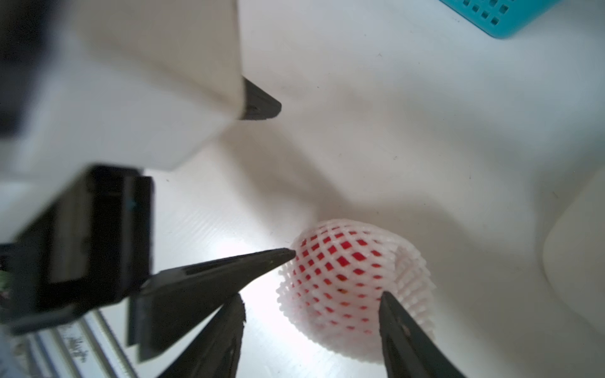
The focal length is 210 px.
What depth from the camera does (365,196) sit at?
198mm

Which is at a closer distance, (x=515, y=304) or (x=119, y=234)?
(x=119, y=234)

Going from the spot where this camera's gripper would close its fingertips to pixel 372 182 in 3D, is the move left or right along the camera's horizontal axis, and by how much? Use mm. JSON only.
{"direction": "right", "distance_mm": 62}

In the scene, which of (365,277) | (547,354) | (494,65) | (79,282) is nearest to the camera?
(79,282)

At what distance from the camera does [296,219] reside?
20.4 cm

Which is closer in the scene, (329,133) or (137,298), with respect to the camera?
(137,298)

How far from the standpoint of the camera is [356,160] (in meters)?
0.20

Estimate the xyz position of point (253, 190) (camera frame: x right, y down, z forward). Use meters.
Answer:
(-0.054, 0.004, 0.214)

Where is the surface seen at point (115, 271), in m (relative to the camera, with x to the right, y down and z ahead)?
(-0.075, 0.031, 0.083)

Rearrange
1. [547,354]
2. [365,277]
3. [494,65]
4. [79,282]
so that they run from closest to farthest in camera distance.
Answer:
1. [79,282]
2. [365,277]
3. [547,354]
4. [494,65]

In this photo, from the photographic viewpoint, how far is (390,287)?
120 millimetres

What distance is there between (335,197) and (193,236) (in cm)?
14.8

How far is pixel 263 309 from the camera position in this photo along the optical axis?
0.643 feet

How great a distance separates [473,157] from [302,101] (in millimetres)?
168

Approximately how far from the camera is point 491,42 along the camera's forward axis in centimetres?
20.8

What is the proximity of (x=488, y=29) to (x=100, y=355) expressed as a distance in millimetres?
497

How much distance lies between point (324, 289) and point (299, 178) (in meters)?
0.11

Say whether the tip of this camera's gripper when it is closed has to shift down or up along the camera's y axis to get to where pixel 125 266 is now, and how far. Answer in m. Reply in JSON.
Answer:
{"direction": "up", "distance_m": 0.020}

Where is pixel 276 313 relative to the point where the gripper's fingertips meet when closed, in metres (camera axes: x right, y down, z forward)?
(-0.028, 0.059, 0.099)

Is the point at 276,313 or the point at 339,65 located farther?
the point at 339,65

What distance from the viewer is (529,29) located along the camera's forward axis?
20.6 cm

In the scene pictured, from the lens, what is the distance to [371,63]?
220 millimetres

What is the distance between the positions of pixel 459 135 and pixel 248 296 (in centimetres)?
24.2

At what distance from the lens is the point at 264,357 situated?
189 mm

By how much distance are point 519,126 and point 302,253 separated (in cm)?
22.1

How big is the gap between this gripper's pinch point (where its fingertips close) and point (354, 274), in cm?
3.7

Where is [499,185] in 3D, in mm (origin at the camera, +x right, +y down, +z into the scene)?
(169, -1, 185)
